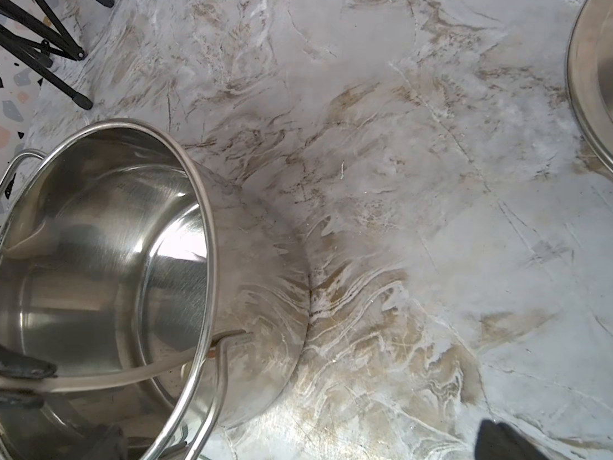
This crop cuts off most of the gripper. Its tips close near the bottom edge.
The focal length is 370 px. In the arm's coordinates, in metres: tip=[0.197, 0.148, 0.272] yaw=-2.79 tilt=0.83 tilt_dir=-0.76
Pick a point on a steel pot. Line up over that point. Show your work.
Steel pot: at (141, 261)
Where the gripper would land: (439, 368)
Error right in the image ≈ -0.337 m
Error up in the image ≈ 0.106 m
Image right, in the arm's axes = (cos(yaw), sin(yaw)) = (cos(-2.79), sin(-2.79)) = (-0.939, -0.344)
Image up, in the arm's axes = (-sin(yaw), cos(yaw)) = (0.344, -0.939)
Move = error right * image right + error up * image up = -0.337 * (-0.939, -0.344) + 0.106 * (0.344, -0.939) = (0.353, 0.016) m
Goal = tip + move = (0.197, 0.148) + (0.353, 0.016) = (0.550, 0.164) m
Length of the move = sqrt(0.353^2 + 0.016^2) = 0.353 m
Lined up before the move (within 0.02 m)? 0.353 >= 0.02, so no
